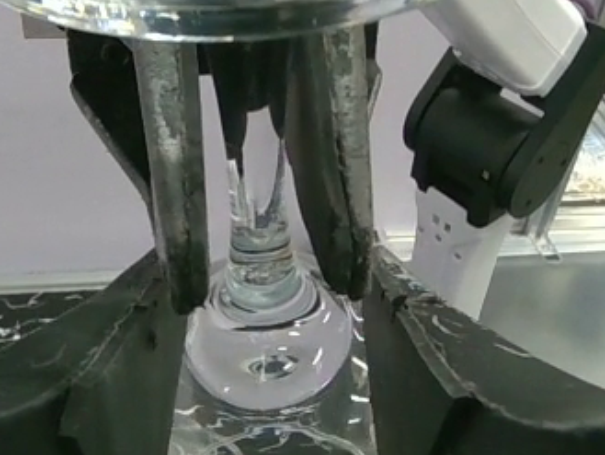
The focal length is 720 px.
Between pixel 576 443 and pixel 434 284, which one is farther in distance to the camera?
pixel 434 284

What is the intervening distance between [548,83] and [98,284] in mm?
616

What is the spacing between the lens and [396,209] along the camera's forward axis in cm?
94.9

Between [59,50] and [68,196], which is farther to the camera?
[68,196]

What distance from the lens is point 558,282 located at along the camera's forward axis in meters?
0.926

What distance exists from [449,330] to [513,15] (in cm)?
31.5

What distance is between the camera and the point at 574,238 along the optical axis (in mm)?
992

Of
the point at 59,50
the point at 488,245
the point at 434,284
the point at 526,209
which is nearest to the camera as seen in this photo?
the point at 526,209

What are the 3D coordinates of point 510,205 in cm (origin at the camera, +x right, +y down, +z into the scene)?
(12.8, -1.4, 44.8)

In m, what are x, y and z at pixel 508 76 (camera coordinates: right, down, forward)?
(0.120, -0.089, 0.417)

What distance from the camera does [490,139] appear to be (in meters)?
0.444

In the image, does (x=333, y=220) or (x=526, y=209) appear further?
(x=526, y=209)

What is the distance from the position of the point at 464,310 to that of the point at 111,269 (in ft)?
1.689

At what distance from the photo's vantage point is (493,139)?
44.3 centimetres

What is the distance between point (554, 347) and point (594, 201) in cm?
30.5

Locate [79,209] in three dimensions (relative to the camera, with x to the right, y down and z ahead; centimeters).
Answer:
(-27.3, -2.3, 87.1)

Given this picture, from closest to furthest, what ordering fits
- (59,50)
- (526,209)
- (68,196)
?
(526,209) < (59,50) < (68,196)

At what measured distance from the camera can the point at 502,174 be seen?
44.0 centimetres

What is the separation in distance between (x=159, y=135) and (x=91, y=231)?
0.846 meters

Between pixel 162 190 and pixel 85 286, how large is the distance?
0.814 m

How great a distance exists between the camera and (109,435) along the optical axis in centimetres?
8.3

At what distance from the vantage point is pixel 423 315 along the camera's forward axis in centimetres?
10.4

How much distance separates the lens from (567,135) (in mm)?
439
